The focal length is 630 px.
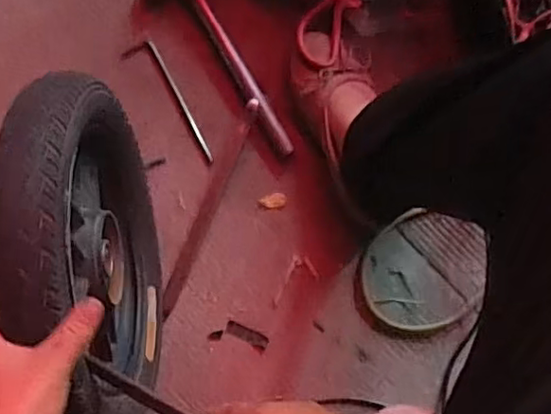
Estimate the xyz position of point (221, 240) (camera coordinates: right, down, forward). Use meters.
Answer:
(-0.070, 0.043, 0.783)

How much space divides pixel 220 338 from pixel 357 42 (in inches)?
15.67

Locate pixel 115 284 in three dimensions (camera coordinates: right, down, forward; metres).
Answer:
(-0.167, 0.082, 0.637)

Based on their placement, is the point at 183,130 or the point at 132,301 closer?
the point at 132,301

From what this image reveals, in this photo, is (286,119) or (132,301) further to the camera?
(286,119)

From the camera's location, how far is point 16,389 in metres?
0.39

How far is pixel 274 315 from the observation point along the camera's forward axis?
0.78 m

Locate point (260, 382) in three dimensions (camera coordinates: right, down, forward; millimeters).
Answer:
(-19, 217, 759)

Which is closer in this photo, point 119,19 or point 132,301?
point 132,301

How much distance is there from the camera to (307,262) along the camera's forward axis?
77.8cm

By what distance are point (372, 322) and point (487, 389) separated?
34.8cm

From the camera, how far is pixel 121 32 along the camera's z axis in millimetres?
814

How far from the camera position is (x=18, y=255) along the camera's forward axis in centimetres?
42.4

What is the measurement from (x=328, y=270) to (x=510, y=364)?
356 millimetres

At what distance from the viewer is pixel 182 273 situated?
2.529ft

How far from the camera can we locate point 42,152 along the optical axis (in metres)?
0.45

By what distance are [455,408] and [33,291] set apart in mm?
304

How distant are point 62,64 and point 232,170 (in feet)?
0.85

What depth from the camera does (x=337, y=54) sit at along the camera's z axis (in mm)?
774

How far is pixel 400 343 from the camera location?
2.553 ft

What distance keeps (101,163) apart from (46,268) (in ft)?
0.74
